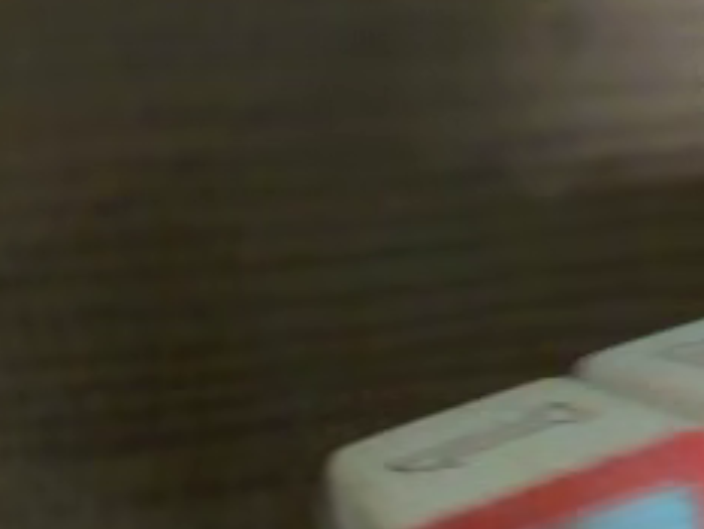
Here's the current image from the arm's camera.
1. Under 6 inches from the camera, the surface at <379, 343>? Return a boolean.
true
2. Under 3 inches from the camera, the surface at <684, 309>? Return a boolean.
false
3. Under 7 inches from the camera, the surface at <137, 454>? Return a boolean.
true
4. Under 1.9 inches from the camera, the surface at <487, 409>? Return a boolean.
false
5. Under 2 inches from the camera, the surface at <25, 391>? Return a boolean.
false
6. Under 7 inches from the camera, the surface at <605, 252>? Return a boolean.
true
